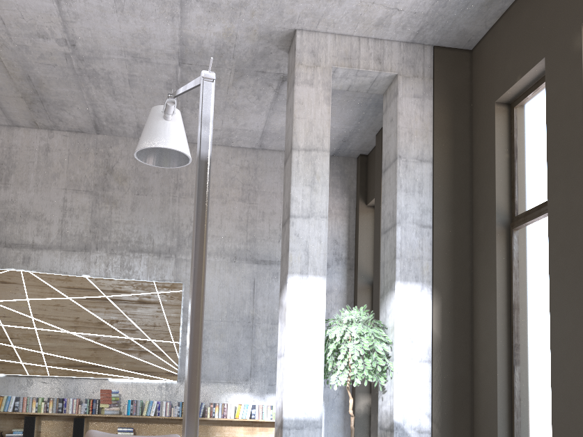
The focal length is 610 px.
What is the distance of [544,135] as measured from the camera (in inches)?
235

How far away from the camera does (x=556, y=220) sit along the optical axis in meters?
5.24

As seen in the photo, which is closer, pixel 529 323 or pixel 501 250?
pixel 529 323

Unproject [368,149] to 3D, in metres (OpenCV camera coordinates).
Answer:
(1.22, -1.08, 10.14)

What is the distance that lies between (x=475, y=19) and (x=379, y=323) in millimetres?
3301

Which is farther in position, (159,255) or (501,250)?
(159,255)

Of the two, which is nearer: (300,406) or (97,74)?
(300,406)

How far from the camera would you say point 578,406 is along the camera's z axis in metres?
4.60

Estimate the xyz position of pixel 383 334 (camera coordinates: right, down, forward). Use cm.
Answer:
(96, 121, 632)

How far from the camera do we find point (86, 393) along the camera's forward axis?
28.6 feet

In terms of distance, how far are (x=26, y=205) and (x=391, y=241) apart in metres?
5.77

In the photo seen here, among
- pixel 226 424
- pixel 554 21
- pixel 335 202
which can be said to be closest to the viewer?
pixel 554 21

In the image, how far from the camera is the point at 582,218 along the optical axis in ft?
16.1

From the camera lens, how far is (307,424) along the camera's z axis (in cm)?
587

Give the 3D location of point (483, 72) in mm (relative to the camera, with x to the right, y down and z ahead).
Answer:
(2043, -1532, 6936)

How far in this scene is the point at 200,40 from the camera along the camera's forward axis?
7211mm

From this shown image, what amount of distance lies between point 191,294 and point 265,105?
6.36 meters

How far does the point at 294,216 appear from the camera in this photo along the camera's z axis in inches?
253

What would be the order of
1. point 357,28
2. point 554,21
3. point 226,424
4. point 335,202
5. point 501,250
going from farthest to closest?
point 335,202, point 226,424, point 357,28, point 501,250, point 554,21

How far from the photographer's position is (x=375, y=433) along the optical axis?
8.14 meters

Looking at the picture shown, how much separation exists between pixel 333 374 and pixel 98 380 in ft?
14.2

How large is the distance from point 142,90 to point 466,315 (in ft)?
16.6

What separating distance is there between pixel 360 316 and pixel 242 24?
3364 mm
